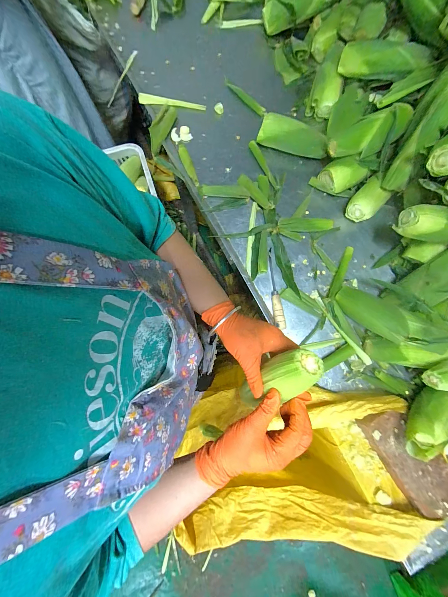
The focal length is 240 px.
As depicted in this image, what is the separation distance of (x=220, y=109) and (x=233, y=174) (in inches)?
7.91

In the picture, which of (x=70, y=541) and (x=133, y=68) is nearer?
(x=70, y=541)

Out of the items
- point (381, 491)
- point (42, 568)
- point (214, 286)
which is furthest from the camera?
point (381, 491)

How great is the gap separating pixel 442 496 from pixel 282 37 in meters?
1.259

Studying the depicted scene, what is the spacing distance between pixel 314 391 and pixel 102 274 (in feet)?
1.731

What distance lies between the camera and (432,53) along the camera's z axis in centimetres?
52.7

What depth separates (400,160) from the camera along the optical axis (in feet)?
1.808

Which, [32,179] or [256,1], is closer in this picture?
[32,179]

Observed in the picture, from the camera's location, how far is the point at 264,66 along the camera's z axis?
27.60 inches

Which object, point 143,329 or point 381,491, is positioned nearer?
point 143,329

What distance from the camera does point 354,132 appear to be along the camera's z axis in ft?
1.892

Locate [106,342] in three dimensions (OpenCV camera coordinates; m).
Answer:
(-0.100, 0.038, 0.208)

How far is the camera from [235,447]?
0.308 m

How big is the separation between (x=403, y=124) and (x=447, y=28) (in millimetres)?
170

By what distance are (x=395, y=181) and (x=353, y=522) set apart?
0.793m

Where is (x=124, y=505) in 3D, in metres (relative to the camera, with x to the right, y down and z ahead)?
(-0.091, 0.189, 0.222)

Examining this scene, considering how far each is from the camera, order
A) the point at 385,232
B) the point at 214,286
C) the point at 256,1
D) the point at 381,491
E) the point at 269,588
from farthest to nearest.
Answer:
the point at 269,588 > the point at 256,1 > the point at 385,232 > the point at 381,491 > the point at 214,286

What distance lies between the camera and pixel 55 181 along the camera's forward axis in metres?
0.181

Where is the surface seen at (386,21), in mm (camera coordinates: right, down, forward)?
(384, -656, 576)

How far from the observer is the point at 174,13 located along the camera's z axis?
75.2 cm

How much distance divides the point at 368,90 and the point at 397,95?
0.093 meters

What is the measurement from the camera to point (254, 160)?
2.171 feet

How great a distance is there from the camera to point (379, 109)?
0.573 meters
